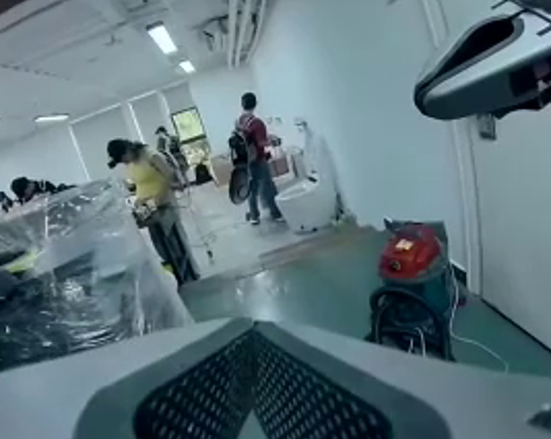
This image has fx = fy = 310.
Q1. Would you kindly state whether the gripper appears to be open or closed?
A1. It cannot be determined with certainty, as no clearly identifiable pair of gripper jaws is visible.

Q2. Which is farther out, the spot at x=50, y=79 or the spot at x=75, y=116?
A2. the spot at x=75, y=116

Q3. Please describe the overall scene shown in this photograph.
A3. The photograph shows a tilted view of a spacious indoor room with white walls, ceiling lights and a partly green floor. Several people are standing in the room, and a large item on the left is covered with clear plastic sheeting. A red and dark machine with a hose stands on the floor to the right.

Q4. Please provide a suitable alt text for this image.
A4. A tilted view of people working in a white-walled room containing plastic-covered items and a red machine on a green floor.

Q5. what depth is the vacuum cleaner located at x=411, y=262 at
A5. 4.2 feet

